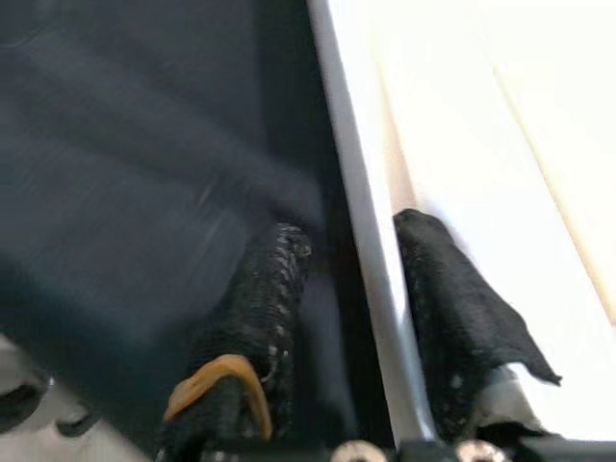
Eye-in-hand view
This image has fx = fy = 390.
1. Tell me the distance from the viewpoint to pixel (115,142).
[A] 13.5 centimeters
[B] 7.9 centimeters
A
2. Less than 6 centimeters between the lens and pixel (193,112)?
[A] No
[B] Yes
A
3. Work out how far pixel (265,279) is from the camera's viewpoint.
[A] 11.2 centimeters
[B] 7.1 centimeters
B
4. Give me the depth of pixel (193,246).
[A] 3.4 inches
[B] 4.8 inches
B
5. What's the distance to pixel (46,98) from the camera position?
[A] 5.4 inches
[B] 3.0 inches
A
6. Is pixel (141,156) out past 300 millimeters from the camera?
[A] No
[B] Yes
A
